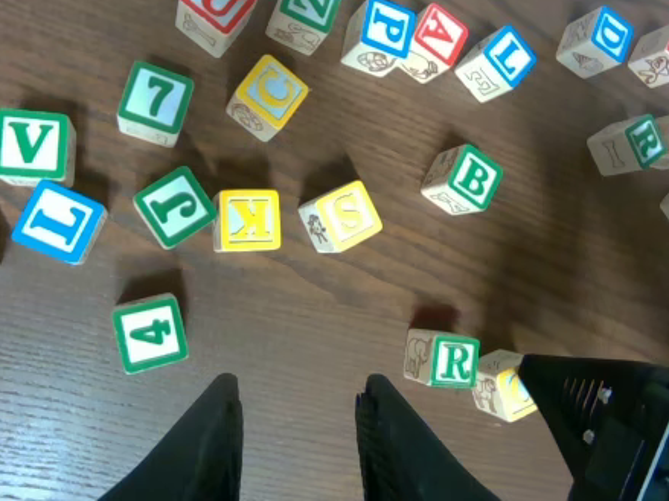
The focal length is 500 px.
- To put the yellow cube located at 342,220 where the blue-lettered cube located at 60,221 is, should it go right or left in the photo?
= left
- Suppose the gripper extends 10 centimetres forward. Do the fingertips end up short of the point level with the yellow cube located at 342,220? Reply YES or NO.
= YES.
